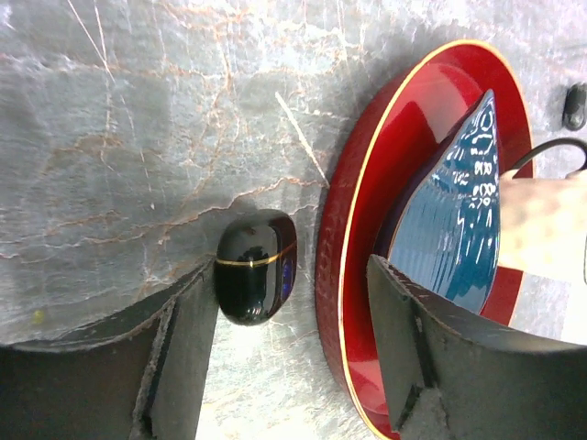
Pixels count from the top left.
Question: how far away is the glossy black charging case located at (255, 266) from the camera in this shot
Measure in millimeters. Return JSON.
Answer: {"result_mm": 133}

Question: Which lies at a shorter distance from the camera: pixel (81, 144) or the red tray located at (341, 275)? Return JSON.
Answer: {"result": "pixel (81, 144)"}

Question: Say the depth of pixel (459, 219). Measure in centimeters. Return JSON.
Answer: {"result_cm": 26.7}

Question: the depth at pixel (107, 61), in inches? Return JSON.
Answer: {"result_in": 4.9}

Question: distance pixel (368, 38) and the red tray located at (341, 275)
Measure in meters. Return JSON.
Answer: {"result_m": 0.140}

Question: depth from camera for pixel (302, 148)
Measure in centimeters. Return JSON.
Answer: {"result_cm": 18.8}

